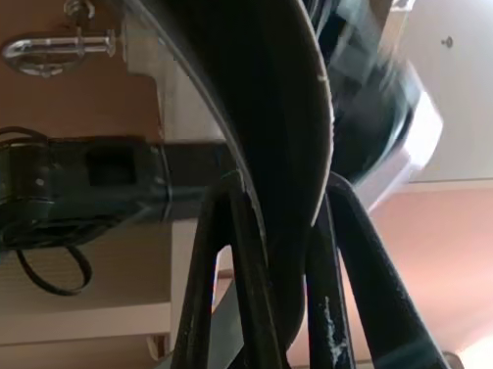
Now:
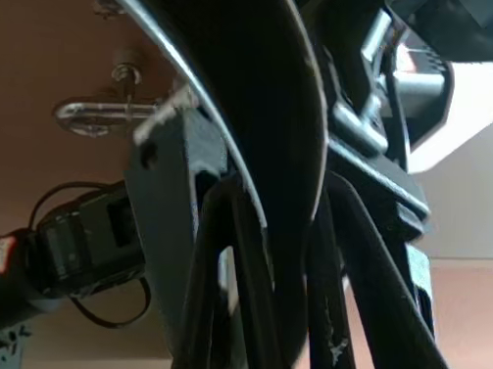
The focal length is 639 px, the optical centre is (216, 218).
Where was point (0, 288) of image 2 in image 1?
out of view
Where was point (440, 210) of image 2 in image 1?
hidden
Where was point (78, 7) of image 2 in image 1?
out of view
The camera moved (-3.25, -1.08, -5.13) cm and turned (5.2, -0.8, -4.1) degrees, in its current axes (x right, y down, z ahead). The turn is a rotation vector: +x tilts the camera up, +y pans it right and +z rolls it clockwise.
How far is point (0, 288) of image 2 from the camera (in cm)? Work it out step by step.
Same point in image 1: out of view, so can't triangulate
Depth by eye ≈ 57.8 cm
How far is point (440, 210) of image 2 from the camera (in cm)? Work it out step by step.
Same point in image 1: hidden, so can't triangulate
Depth by eye ≈ 156.3 cm
